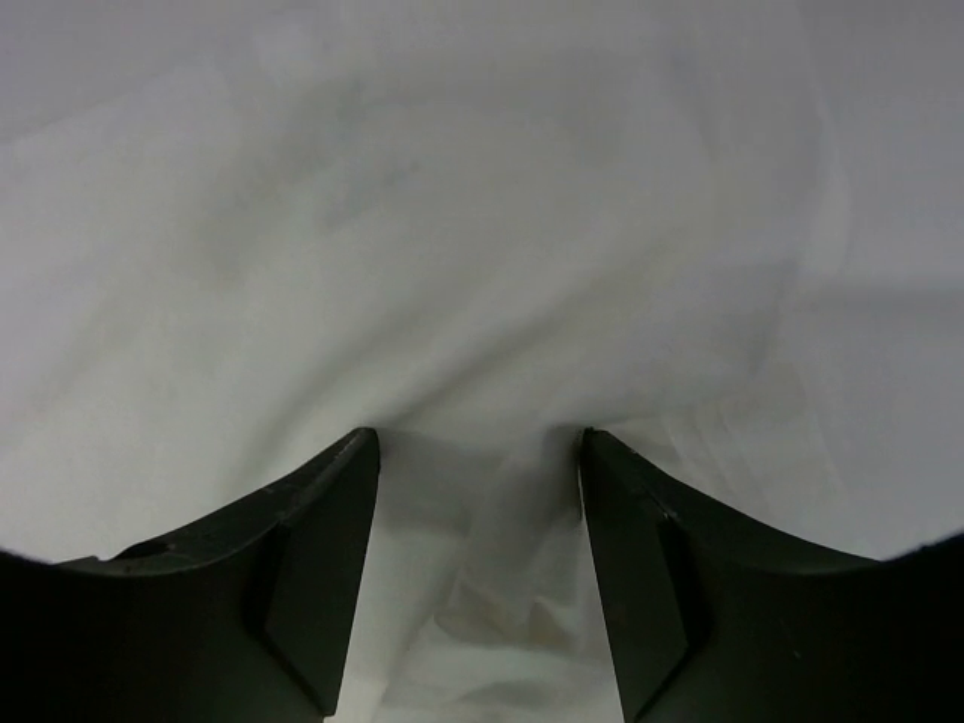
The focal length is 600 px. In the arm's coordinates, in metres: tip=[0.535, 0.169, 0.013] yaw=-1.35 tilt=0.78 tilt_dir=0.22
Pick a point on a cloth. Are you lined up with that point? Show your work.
Cloth: pixel (482, 226)
Spot straight below the gripper: (477, 437)
Offset right in the image ≈ 0.003 m
Offset up in the image ≈ 0.054 m
Image right, in the arm's axes = (cos(yaw), sin(yaw)) = (cos(-1.35), sin(-1.35)) = (0.219, -0.976)
Image up, in the arm's axes = (-sin(yaw), cos(yaw)) = (0.976, 0.219)
Move = offset right × image right + offset up × image up = 0.003 × (0.219, -0.976) + 0.054 × (0.976, 0.219) = (0.053, 0.009) m
Target = tip + move = (0.535, 0.169) + (0.053, 0.009) = (0.588, 0.178) m
Length of the move = √(0.053² + 0.009²) = 0.054 m
Lined up (within 0.02 m)? 0.054 ≥ 0.02, so no
